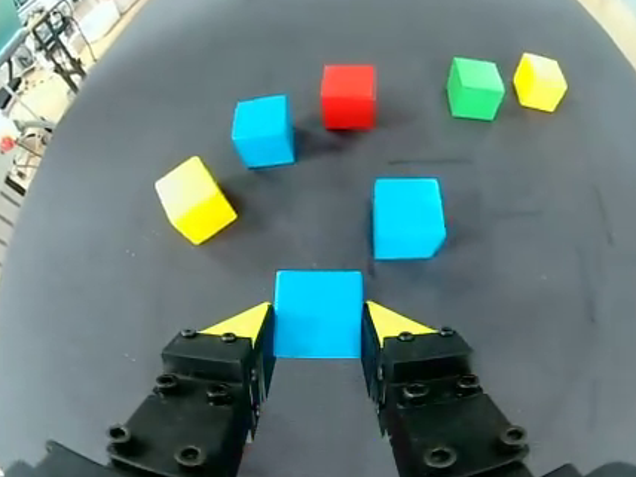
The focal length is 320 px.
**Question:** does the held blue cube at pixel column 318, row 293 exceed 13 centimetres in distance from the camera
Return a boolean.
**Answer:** False

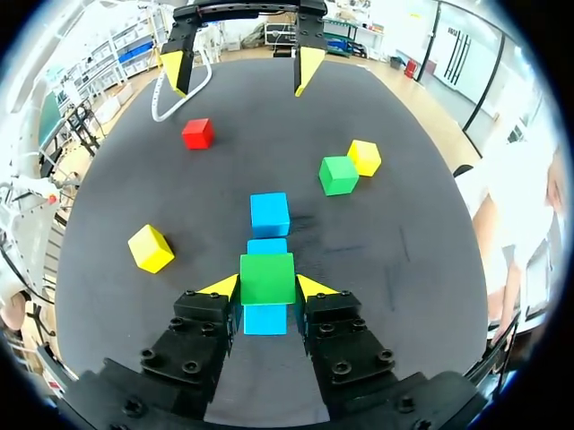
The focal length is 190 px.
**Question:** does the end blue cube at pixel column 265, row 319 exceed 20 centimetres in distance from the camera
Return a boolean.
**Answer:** False

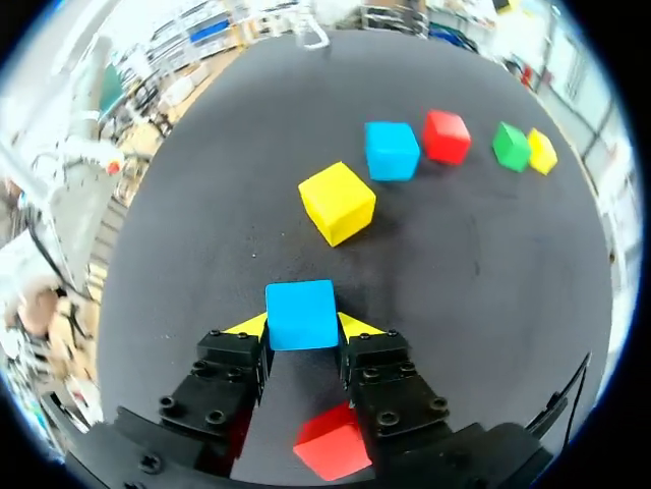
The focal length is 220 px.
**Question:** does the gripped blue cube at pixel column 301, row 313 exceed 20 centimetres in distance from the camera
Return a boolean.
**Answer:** False

